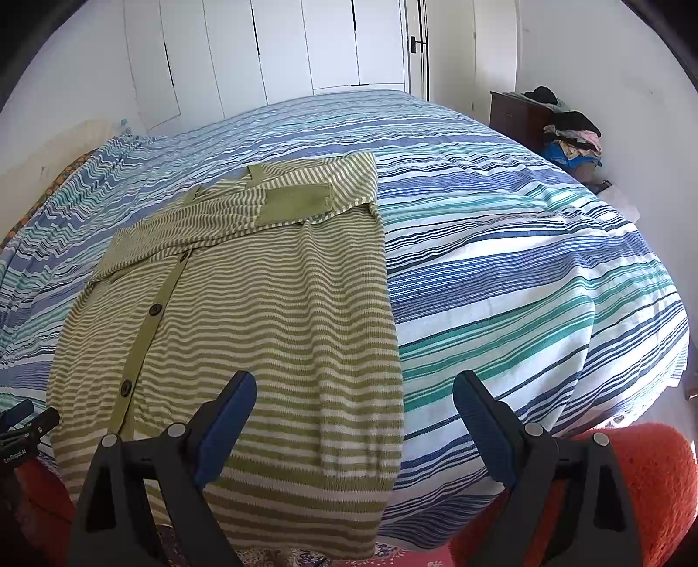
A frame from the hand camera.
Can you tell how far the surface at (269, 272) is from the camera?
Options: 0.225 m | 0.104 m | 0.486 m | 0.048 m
0.225 m
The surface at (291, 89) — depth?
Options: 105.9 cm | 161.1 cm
161.1 cm
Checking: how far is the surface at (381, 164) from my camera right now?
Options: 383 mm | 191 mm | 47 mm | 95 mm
383 mm
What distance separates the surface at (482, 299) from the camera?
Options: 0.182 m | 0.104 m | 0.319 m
0.182 m
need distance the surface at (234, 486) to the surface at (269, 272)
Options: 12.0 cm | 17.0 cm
17.0 cm
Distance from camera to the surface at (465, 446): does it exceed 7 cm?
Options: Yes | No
Yes
